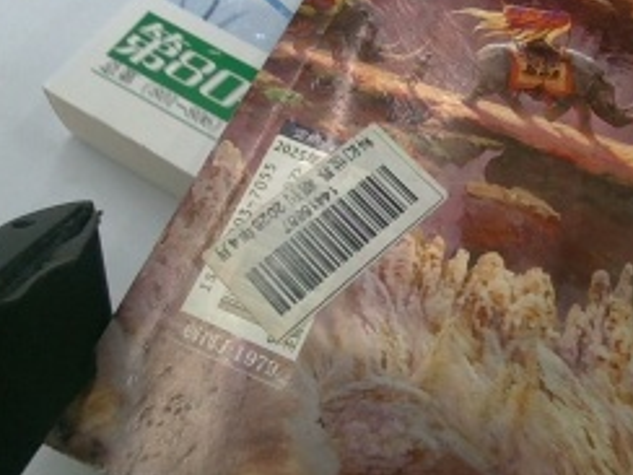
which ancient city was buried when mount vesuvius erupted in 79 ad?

pompeii was buried by the eruption, along with nearby herculaneum.

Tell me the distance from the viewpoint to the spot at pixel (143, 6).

12.3 cm

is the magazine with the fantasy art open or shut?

it's shut, with its illustrated cover showing.

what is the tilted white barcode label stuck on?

it's stuck on the illustrated cover, partly over another printed label.

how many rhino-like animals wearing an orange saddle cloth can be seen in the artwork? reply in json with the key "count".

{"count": 1}

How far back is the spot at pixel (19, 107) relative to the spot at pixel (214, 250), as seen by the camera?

4.4 cm

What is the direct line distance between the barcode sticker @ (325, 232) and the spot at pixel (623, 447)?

5.4 cm

